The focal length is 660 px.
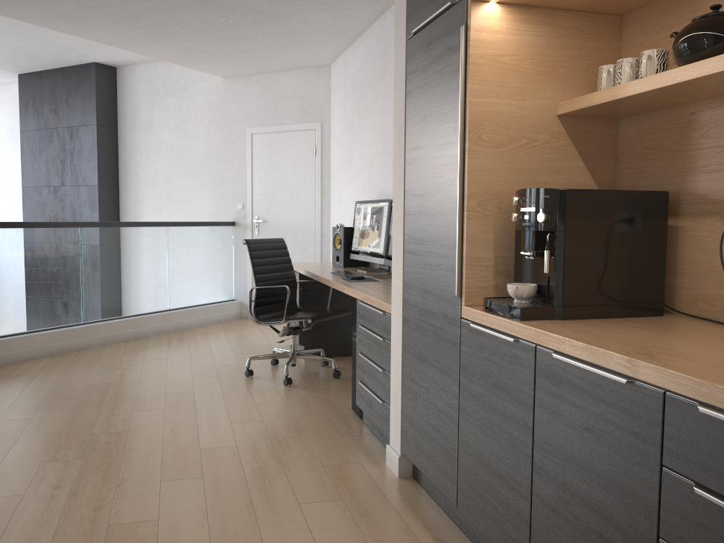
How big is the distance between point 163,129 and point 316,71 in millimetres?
2238

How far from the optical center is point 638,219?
202 centimetres

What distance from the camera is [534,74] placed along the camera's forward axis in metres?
2.28

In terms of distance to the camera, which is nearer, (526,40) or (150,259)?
(526,40)

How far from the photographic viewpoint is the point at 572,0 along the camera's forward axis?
86.4 inches

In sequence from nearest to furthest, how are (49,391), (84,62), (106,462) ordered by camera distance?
(106,462), (49,391), (84,62)

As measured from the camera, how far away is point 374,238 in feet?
15.9

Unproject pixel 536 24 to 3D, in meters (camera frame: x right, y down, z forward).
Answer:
(0.60, -0.85, 2.27)

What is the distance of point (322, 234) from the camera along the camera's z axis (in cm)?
690

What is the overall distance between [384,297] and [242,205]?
4.39 meters

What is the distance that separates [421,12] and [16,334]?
426cm

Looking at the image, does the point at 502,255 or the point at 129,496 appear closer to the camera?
the point at 502,255

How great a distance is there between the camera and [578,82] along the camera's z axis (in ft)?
7.64

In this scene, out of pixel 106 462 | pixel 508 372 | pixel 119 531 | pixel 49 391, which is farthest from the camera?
pixel 49 391

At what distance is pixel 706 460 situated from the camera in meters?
1.24

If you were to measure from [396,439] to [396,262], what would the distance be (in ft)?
2.62

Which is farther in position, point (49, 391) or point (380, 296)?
point (49, 391)

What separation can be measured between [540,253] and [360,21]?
12.3 ft

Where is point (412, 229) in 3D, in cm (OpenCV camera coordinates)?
(21, -17, 276)

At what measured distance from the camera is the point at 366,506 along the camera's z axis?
2.64 metres

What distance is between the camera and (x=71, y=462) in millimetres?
3079

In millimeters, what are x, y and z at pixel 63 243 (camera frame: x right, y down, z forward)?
(-2526, -233, 5588)

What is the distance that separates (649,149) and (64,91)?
7848 millimetres
